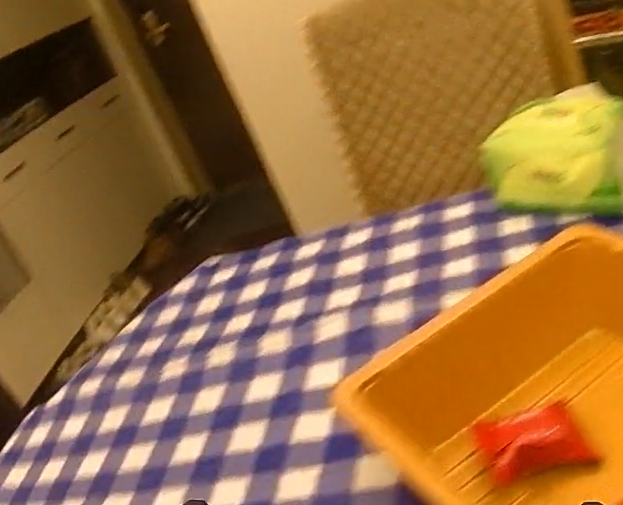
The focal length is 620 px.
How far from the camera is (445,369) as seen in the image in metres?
0.371

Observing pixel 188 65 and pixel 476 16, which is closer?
pixel 476 16

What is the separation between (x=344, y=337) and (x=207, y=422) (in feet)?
0.436

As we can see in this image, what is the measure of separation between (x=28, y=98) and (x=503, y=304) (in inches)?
114.87

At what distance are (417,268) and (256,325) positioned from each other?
0.159 meters

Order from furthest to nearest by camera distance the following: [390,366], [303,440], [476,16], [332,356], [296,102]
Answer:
[296,102], [476,16], [332,356], [303,440], [390,366]

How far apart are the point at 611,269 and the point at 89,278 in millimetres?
2571

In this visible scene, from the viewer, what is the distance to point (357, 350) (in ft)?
1.616

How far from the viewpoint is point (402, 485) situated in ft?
1.167

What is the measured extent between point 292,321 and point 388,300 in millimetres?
96

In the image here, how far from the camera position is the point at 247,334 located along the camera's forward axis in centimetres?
57.8

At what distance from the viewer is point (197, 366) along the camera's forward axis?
57.4cm

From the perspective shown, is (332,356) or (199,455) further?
(332,356)

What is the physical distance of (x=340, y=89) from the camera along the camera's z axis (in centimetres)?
117.3

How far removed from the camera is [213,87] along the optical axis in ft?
10.626

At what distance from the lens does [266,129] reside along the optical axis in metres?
1.527

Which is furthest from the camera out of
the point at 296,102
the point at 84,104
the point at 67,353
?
the point at 84,104

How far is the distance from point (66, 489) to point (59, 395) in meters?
0.171

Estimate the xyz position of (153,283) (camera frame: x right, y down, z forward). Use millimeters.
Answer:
(-736, 130, 2869)

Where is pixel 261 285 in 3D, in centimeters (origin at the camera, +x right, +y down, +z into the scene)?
(-5.3, 3.4, 66.4)

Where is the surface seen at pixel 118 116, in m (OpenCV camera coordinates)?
(-0.984, -0.711, 3.053)

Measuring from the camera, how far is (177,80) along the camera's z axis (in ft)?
10.735
